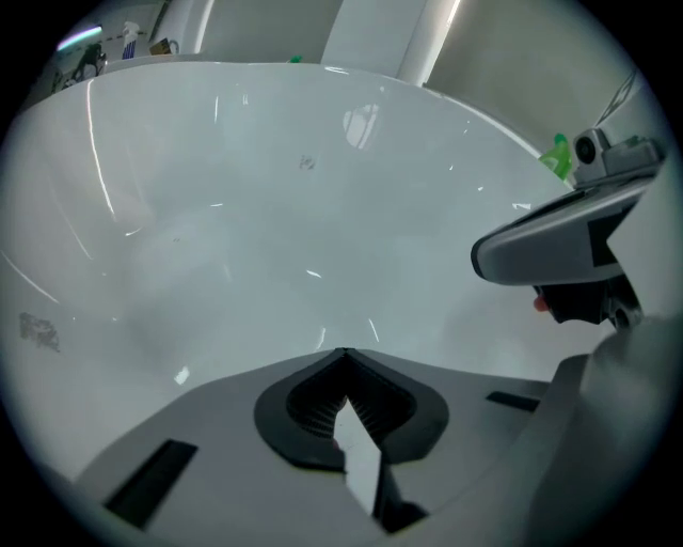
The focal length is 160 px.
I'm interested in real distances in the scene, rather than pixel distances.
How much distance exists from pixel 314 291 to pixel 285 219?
0.20 m

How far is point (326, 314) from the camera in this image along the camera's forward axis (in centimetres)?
32.8

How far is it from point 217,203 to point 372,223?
0.52 m

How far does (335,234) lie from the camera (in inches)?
13.66

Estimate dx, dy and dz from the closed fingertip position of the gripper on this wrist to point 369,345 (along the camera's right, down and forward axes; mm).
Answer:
(48, 97, 199)

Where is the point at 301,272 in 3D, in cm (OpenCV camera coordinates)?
(-9.6, 0.3, 36.9)

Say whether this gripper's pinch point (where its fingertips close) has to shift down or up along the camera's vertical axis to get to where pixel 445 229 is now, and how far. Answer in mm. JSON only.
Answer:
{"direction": "up", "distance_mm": 124}

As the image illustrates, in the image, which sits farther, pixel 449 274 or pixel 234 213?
pixel 234 213

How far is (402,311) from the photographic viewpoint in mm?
303

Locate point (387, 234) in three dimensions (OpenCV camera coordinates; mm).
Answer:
(86, -70, 294)

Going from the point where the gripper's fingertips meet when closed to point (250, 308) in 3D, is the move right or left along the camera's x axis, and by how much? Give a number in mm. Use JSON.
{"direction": "left", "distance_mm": 193}

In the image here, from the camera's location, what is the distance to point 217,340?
0.24m

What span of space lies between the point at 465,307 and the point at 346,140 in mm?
377

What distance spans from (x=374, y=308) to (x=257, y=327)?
234mm

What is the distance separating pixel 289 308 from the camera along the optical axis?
318 millimetres

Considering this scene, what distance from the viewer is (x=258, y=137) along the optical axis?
323 mm

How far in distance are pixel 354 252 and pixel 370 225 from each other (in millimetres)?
66

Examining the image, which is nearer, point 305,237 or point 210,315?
point 210,315

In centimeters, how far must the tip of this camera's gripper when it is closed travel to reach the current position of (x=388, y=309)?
22.4

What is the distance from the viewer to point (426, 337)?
0.28m

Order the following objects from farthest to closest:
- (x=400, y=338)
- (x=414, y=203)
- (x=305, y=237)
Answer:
1. (x=305, y=237)
2. (x=400, y=338)
3. (x=414, y=203)

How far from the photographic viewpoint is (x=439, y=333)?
0.898 feet

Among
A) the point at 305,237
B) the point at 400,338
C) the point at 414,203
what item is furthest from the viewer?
the point at 305,237

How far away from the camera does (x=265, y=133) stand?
0.31m

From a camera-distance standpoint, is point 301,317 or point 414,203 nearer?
point 414,203

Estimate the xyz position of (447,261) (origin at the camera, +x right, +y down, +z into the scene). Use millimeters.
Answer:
(185, -18, 253)

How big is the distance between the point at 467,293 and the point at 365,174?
0.928 ft
